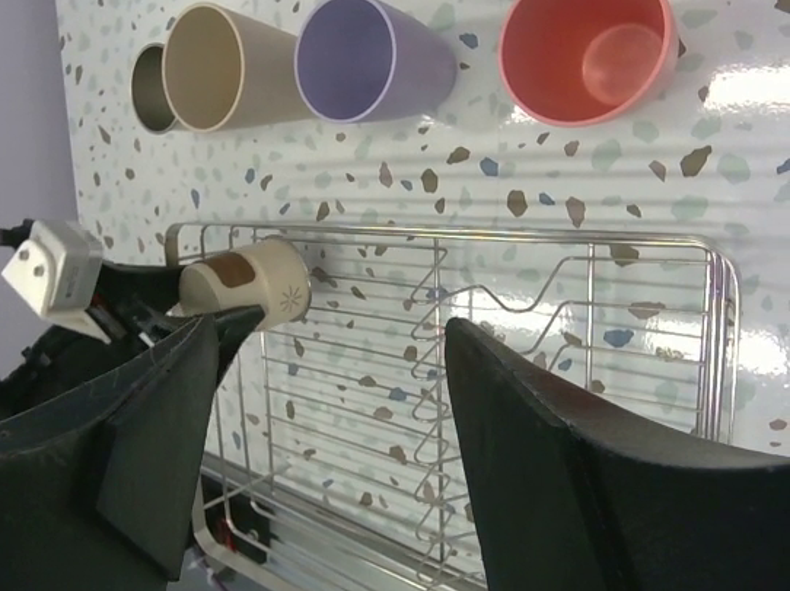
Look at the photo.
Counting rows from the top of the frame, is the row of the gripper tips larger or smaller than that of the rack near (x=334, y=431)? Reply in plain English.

The row number is smaller for the gripper tips.

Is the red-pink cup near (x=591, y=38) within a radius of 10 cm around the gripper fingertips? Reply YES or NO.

NO

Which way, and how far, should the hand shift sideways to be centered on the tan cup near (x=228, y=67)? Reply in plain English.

Roughly 8.4 cm left.

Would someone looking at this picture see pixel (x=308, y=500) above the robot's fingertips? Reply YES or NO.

NO.

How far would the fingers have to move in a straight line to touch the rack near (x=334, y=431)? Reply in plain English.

The rack is 42.7 cm away.

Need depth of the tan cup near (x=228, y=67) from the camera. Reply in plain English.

I'd estimate 45.5 cm.

